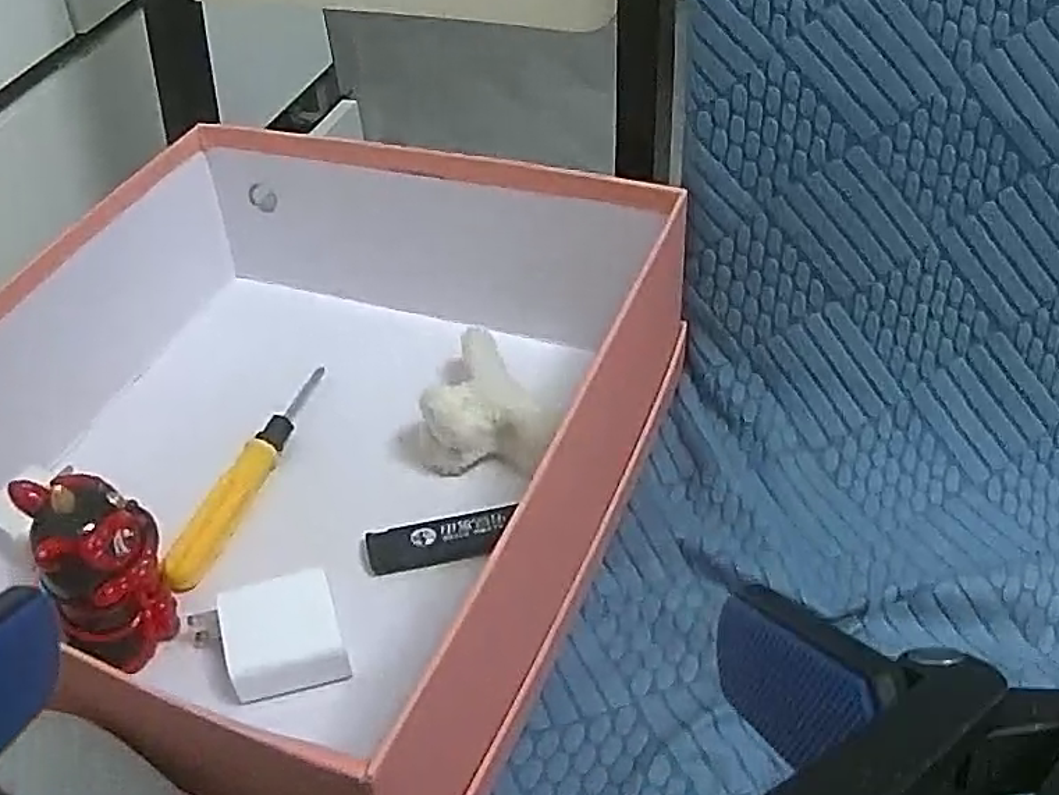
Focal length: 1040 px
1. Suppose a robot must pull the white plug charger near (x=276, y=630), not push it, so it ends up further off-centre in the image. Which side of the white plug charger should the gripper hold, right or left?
Left.
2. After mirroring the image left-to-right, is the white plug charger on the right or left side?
Right.
